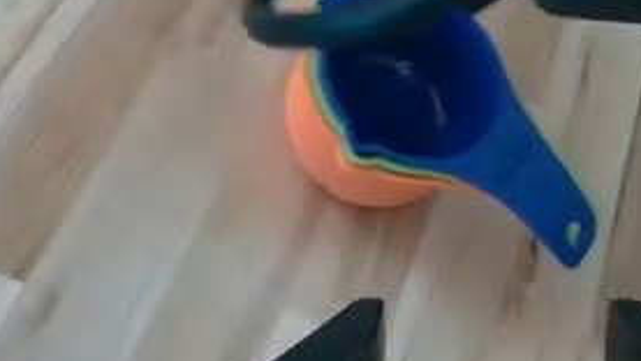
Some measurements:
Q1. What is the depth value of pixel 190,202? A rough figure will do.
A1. 12 inches

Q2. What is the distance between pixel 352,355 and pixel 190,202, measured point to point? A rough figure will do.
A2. 9 inches

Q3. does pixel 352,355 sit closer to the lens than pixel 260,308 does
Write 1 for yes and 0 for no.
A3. 1

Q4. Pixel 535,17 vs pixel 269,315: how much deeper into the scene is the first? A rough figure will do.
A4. 3 inches

